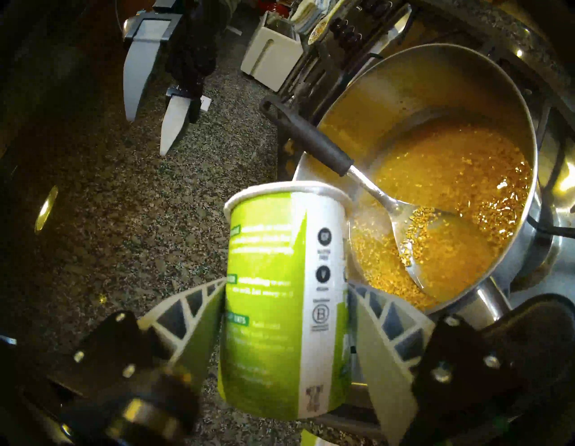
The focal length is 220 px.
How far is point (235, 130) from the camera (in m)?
0.658
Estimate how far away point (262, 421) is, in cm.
34.5
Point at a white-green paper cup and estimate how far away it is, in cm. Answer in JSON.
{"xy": [284, 341], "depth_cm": 8.2}
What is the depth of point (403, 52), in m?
0.143
